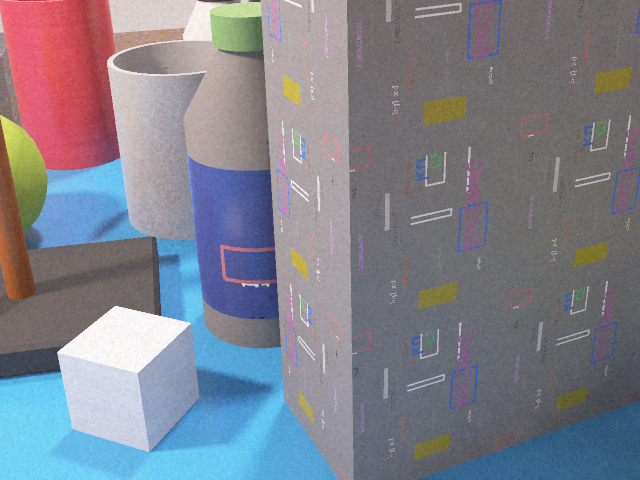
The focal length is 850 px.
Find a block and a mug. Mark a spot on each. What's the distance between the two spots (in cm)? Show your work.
Block: pixel (130, 377), depth: about 29.9 cm
Mug: pixel (63, 78), depth: about 54.4 cm
Difference across the image: about 18.1 cm
Depth difference = 54.4 - 29.9 = 24.5 cm
Straight-line distance = sqrt(difference across the image^2 + depth difference^2) = sqrt(18.1^2 + 24.5^2) = 30.5 cm
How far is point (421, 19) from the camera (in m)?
0.222
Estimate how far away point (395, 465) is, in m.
0.287
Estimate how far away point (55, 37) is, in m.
0.532
